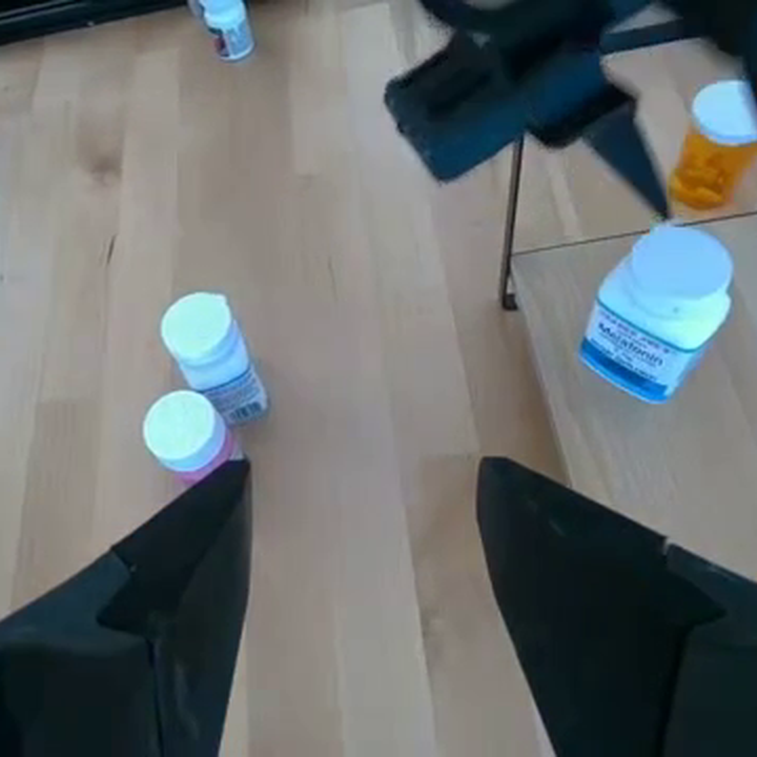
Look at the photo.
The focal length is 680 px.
Is the white-capped white bottle at (198,326) positioned to the left or right of the gripper in this frame? -> left
how far away is the white-capped white bottle at (198,326) from the camera in this shot
Use centimeters. -> 36.0
